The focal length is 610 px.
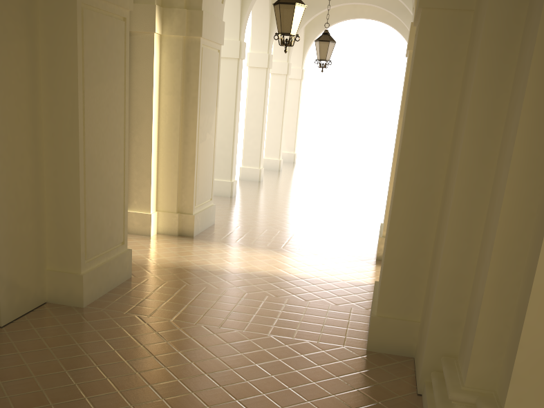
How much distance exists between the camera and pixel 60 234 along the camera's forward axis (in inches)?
288

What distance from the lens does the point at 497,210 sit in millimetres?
4801

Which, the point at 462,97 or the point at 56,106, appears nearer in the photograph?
the point at 462,97

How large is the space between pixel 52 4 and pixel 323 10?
698 inches

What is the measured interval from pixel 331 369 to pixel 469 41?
3.47 metres

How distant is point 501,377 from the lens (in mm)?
4761

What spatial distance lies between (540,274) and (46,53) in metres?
5.60

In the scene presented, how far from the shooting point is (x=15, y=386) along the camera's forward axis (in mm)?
5215

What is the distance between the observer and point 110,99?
785 cm

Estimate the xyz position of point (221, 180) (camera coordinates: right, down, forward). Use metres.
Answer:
(-1.39, -0.63, 16.93)

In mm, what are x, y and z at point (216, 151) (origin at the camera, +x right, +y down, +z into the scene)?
(-1505, -1403, 16844)

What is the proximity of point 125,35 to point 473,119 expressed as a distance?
4.79 m

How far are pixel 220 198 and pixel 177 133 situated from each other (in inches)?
210

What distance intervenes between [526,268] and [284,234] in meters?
8.27

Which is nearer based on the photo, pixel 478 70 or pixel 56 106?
pixel 478 70

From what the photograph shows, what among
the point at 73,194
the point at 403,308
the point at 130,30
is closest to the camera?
the point at 403,308

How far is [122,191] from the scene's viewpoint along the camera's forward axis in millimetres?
8407

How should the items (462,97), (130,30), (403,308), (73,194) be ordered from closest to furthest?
(462,97) → (403,308) → (73,194) → (130,30)

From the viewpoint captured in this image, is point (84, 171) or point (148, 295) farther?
point (148, 295)

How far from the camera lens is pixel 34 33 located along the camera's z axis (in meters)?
6.91

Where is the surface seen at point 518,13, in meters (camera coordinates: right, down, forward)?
(1.96, -1.48, 5.17)

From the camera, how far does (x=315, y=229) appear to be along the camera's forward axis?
13.5 metres

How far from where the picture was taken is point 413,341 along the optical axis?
6.66 meters
